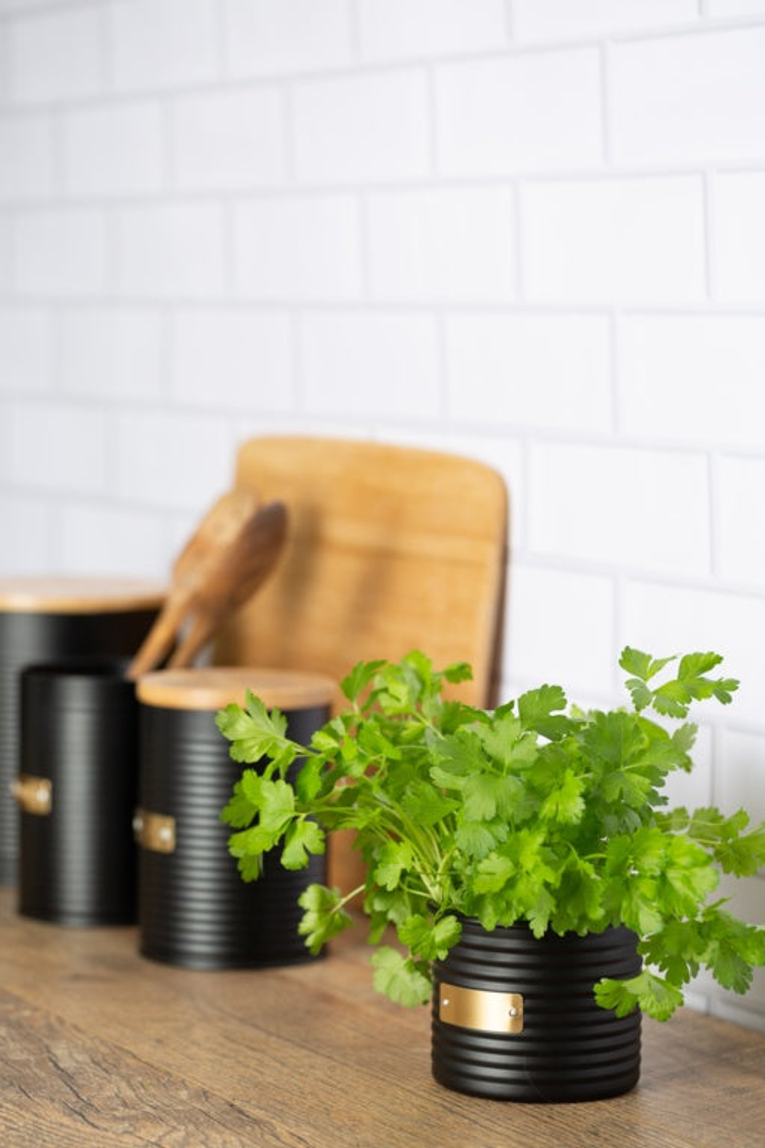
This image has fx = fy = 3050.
- For a two-finger grasp, how wide is the tall black canister seen at (196, 828)? A rough figure will do. Write numbers in words.
- eleven centimetres
- Estimate the wooden spoon seen at (214, 577)'s real width, not how big it looks in the image. A rough figure will do. Write numbers in words.
- five centimetres
- dist the wooden spoon seen at (214, 577) to the ribbed black pot seen at (81, 795)? A rough figure will do. Write numbers in words.
- sixteen centimetres
